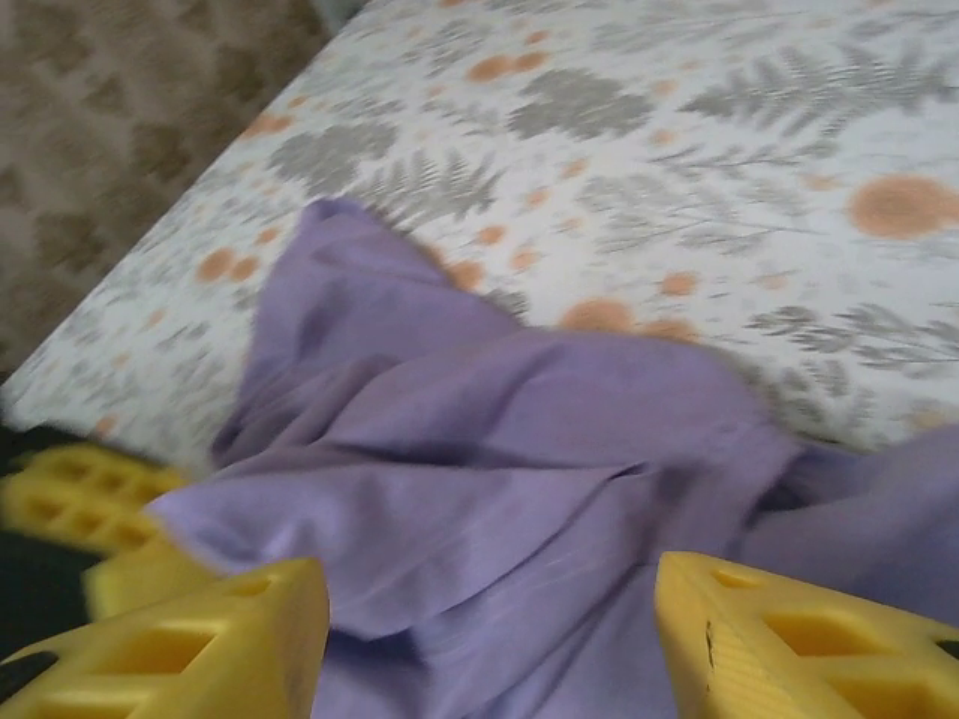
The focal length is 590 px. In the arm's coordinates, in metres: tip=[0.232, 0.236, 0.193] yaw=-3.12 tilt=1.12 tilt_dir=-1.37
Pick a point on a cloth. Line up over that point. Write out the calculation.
Cloth: at (525, 450)
Where the gripper would land: (621, 684)
Error right in the picture: about -0.028 m
Error up in the picture: about 0.091 m
Picture right, in the arm's axes = (cos(yaw), sin(yaw)) = (cos(-3.12), sin(-3.12)) = (-1.000, -0.022)
Picture up, in the arm's axes = (-sin(yaw), cos(yaw)) = (0.022, -1.000)
Move = error right * picture right + error up * picture up = -0.028 * (-1.000, -0.022) + 0.091 * (0.022, -1.000) = (0.030, -0.090) m
New position = tip + move = (0.232, 0.236) + (0.030, -0.090) = (0.262, 0.146) m
Distance to move = sqrt(0.030^2 + (-0.090)^2) = 0.095 m
Lined up to begin with (within 0.02 m)? 0.095 >= 0.02, so no
